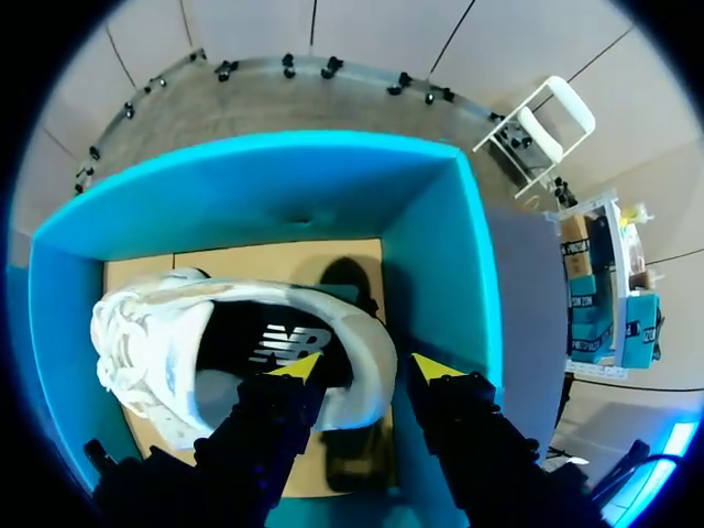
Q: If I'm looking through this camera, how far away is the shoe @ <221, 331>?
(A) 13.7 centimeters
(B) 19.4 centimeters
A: (A) 13.7 centimeters
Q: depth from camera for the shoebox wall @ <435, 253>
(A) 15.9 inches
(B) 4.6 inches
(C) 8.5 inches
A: (B) 4.6 inches
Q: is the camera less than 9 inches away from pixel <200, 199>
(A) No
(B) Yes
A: (B) Yes
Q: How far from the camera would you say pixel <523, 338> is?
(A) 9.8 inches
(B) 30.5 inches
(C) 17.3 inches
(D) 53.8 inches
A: (A) 9.8 inches
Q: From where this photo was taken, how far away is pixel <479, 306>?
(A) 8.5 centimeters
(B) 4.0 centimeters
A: (A) 8.5 centimeters
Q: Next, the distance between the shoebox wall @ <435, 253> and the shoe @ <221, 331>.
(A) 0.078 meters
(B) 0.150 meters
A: (B) 0.150 meters
